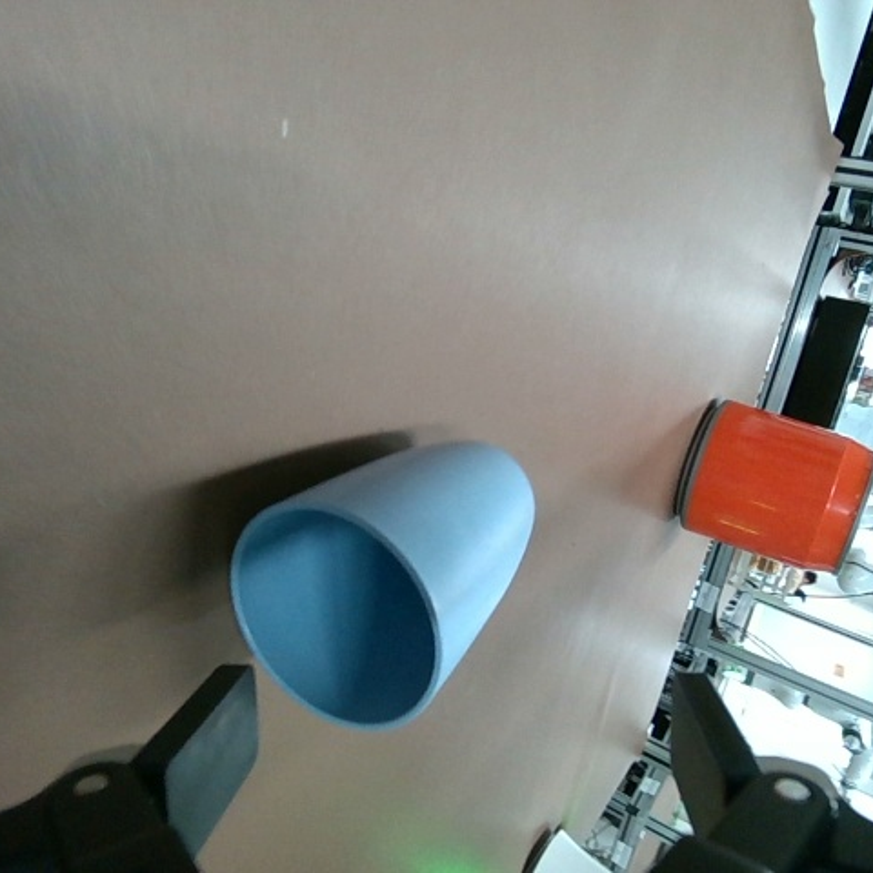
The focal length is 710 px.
Query: is the gripper right of the small light-blue tapered plastic cup
Yes or no?
Result: yes
Query: Please estimate how far the small light-blue tapered plastic cup lies ahead of the gripper tips along its pointing axis. Roughly is fine.
Result: 10 centimeters
